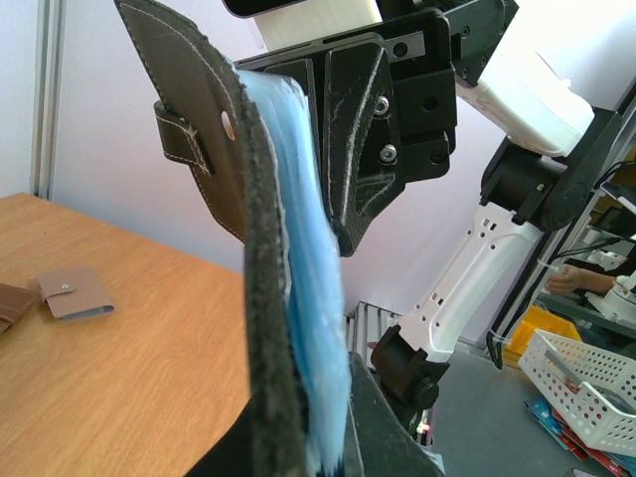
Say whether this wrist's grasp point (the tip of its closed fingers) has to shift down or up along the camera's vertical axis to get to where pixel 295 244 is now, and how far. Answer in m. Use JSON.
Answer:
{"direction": "up", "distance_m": 0.032}

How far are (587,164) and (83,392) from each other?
593 mm

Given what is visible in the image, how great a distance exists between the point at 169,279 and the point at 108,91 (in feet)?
1.26

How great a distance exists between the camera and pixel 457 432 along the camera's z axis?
0.57 m

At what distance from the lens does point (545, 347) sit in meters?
0.69

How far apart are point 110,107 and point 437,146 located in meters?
0.76

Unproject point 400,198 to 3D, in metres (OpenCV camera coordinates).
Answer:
(0.164, -0.071, 0.743)

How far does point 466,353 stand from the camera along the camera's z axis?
2.551 feet

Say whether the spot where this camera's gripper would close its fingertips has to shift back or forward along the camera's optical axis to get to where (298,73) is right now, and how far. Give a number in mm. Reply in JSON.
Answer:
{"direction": "forward", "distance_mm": 51}

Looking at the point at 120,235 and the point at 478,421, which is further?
the point at 120,235

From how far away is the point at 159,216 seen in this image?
813 mm

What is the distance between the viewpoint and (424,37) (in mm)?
158

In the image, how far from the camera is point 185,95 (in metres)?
0.10

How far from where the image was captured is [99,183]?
0.81 metres

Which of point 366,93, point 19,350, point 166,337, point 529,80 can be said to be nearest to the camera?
point 366,93

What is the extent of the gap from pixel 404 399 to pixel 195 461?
248 mm

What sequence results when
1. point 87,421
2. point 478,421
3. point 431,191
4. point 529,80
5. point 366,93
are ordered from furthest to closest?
point 431,191 > point 478,421 > point 87,421 > point 529,80 > point 366,93

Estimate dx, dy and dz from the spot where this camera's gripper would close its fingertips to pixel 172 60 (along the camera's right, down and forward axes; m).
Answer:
(-0.036, -0.078, 0.002)

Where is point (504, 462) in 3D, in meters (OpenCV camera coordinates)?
(0.270, 0.323, 0.548)

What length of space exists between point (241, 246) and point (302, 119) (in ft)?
2.45

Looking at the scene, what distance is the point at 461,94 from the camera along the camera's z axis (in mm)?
309

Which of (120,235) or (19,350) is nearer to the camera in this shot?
(19,350)

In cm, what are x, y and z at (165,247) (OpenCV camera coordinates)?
(-30.1, 2.5, 78.1)

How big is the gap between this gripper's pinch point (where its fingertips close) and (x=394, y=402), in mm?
446

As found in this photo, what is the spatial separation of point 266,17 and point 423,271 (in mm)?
693

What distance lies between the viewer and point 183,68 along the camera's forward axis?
3.73 inches

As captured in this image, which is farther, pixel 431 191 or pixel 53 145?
pixel 53 145
